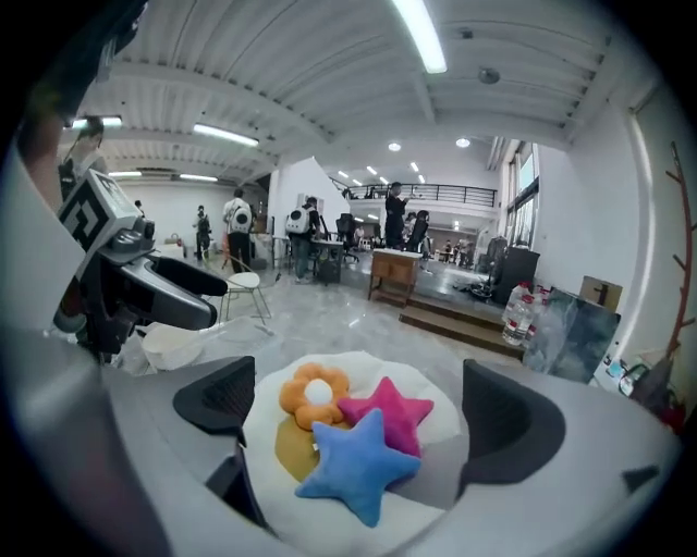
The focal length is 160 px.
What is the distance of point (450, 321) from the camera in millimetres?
1806

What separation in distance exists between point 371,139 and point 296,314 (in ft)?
10.039

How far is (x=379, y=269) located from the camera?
232.2 centimetres

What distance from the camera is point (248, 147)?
9.301 feet

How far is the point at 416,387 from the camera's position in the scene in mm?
683

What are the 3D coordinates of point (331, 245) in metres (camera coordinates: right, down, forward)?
(-0.411, -0.570, 2.785)

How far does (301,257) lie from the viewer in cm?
275.4

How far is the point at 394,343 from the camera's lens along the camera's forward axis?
149.7cm

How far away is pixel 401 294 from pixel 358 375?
187.1 centimetres

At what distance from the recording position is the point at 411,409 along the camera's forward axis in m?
0.525

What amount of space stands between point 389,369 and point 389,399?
0.763ft

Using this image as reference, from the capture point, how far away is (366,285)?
291.7 cm

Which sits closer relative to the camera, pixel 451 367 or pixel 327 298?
pixel 451 367

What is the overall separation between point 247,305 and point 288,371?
1480mm

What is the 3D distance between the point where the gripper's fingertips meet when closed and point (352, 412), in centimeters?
65.6

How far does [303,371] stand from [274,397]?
178 millimetres

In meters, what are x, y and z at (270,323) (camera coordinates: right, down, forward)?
(-0.877, 0.474, 1.548)

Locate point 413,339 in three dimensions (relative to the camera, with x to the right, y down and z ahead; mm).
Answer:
(598, 640, 1574)

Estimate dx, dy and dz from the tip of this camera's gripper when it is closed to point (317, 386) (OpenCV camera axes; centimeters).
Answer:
(-16.3, 43.7, 53.9)

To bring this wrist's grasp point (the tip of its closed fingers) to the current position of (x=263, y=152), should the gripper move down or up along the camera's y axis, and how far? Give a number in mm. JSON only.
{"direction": "up", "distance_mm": 3192}

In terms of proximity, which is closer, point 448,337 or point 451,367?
point 451,367

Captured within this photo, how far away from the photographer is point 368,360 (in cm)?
85.5

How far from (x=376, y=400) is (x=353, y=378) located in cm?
21.4

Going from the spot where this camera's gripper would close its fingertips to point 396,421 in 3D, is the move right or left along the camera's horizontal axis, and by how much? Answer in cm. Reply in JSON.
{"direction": "right", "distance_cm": 16.0}

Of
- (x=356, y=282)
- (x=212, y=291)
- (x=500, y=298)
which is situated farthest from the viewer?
(x=356, y=282)

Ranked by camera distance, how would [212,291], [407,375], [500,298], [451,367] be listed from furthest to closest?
[500,298]
[451,367]
[407,375]
[212,291]
